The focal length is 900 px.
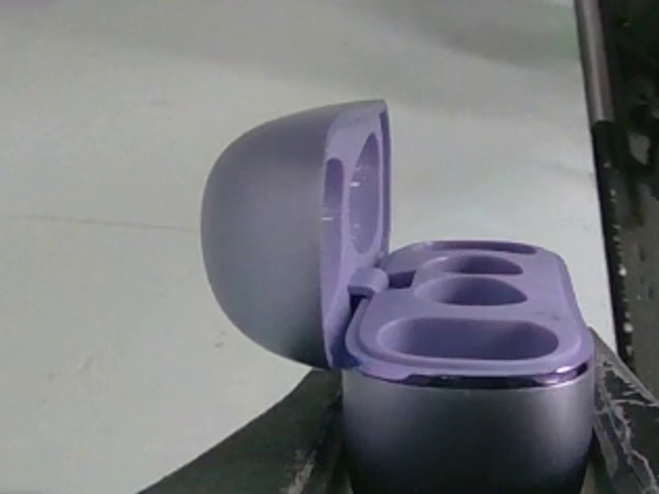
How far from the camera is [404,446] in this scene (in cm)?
9.3

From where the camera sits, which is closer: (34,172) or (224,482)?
(224,482)

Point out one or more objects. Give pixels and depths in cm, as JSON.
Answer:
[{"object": "charging case", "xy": [463, 400], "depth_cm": 8.7}]

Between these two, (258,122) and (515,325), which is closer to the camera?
(515,325)

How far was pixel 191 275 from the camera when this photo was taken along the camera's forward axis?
1.335 feet

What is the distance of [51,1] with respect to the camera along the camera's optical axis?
18.08 inches

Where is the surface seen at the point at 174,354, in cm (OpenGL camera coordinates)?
(-6.1, -4.4, -38.9)

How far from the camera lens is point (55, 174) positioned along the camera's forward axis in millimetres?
415

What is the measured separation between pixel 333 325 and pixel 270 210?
0.54 inches

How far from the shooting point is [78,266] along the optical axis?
39.9 centimetres

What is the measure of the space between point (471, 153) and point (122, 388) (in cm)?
21.2

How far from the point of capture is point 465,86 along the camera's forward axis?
0.49 m

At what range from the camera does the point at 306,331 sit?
9.4 cm

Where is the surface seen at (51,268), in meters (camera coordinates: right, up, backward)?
(-0.111, -0.009, -0.395)

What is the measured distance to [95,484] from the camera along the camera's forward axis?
35.9 centimetres

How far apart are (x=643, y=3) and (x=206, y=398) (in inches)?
13.19

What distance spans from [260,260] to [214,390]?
0.30 m

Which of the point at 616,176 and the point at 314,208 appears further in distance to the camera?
the point at 616,176
